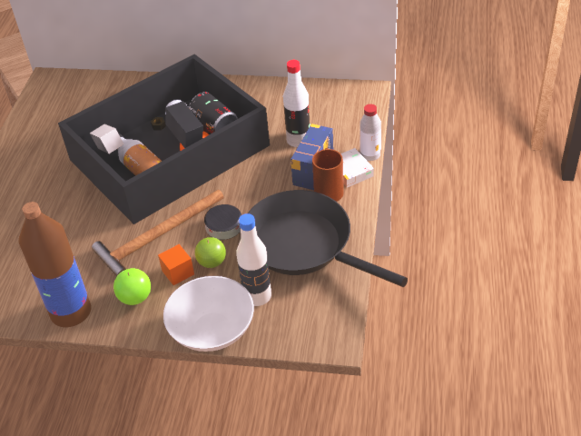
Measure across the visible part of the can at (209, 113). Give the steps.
Actual size ≈ 6.6 cm
Edges: (202, 122), (221, 102)
Apparent size = √((221 − 202)² + (122 − 102)²) = 28 px
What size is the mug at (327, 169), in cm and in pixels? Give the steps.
Actual size ≈ 11.0 cm
Edges: (327, 148), (328, 196)
Apparent size = √((328 − 327)² + (196 − 148)²) = 48 px
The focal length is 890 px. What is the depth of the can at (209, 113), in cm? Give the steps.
Depth = focal length × actual size ÷ apparent size = 890 × 6.6 ÷ 28 = 209.8 cm
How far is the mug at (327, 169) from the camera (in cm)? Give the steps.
Depth = focal length × actual size ÷ apparent size = 890 × 11.0 ÷ 48 = 204.0 cm
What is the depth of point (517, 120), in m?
3.274
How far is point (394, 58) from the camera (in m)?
2.297
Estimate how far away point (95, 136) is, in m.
2.114
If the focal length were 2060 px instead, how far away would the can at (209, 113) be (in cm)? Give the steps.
Depth = focal length × actual size ÷ apparent size = 2060 × 6.6 ÷ 28 = 485.6 cm
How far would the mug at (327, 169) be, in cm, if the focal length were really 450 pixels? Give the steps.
Depth = focal length × actual size ÷ apparent size = 450 × 11.0 ÷ 48 = 103.1 cm
